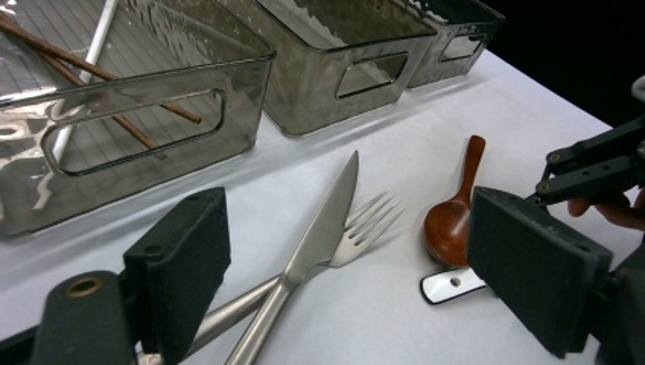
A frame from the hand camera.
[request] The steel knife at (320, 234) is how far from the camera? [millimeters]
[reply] It's 198 millimeters away.
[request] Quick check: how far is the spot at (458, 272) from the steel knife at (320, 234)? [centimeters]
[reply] My estimate is 9 centimeters.
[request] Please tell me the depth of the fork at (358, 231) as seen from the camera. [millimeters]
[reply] Close to 219 millimeters.
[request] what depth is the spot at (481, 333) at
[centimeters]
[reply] Its depth is about 20 centimeters.
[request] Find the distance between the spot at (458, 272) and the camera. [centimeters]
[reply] Somewhere near 21 centimeters.
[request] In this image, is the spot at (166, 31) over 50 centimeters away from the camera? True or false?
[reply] False
